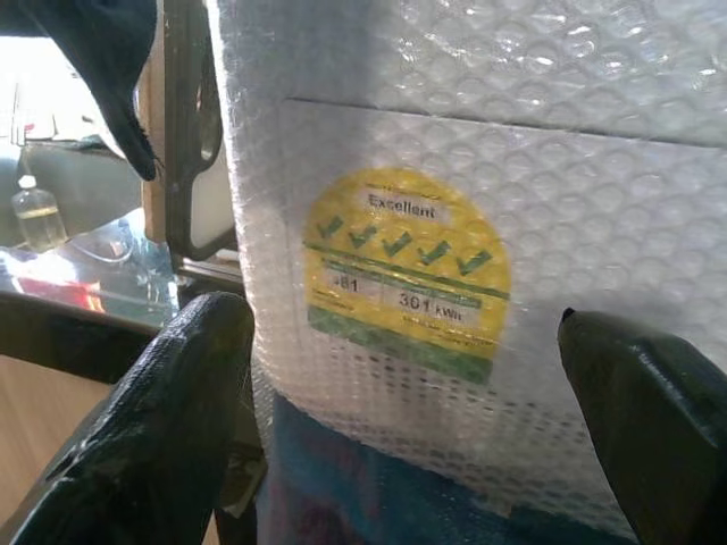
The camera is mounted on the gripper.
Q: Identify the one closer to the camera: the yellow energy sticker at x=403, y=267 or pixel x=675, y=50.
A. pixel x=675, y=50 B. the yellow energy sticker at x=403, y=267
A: A.
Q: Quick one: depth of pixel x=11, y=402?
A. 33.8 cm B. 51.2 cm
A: B.
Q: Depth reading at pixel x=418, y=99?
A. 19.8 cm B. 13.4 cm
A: B.
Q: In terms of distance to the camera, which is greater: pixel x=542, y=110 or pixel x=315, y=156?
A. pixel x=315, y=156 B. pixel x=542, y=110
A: A.
